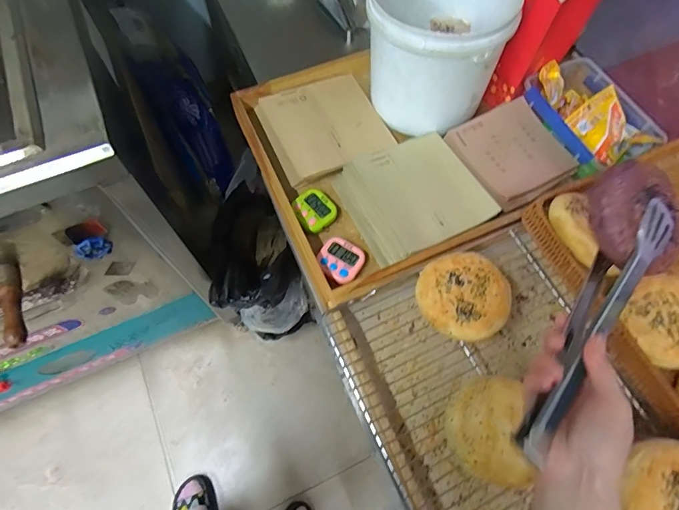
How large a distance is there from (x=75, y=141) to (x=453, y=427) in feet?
2.003

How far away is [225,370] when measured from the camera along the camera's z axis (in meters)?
1.333

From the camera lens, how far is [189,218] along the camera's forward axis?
148.1 cm

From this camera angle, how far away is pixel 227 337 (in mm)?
1358

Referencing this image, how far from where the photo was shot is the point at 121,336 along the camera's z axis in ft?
3.549

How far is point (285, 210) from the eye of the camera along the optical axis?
64.6 centimetres

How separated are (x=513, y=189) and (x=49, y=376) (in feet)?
3.964

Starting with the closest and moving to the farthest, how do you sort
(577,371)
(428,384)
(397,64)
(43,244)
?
(577,371), (428,384), (397,64), (43,244)

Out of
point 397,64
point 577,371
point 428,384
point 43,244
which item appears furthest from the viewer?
point 43,244

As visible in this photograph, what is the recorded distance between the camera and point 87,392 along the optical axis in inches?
51.20

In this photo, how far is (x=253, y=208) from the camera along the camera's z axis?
1169 millimetres

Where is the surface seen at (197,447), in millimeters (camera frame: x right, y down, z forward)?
(-430, 580, 1244)

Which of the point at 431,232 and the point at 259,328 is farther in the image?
the point at 259,328

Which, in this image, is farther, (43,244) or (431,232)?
(43,244)

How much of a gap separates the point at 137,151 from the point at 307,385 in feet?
2.696

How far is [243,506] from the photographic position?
1.162 metres

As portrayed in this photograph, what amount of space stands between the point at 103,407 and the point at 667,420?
1413 millimetres

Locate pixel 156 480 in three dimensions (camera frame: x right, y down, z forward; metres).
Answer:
(-0.532, 0.654, 1.198)

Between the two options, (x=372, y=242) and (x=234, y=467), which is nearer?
(x=372, y=242)

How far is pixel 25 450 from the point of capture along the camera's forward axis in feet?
4.112

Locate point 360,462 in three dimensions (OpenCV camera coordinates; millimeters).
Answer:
(61, 604, 1198)

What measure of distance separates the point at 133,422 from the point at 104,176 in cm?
97.2

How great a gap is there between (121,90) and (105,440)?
1.038 metres
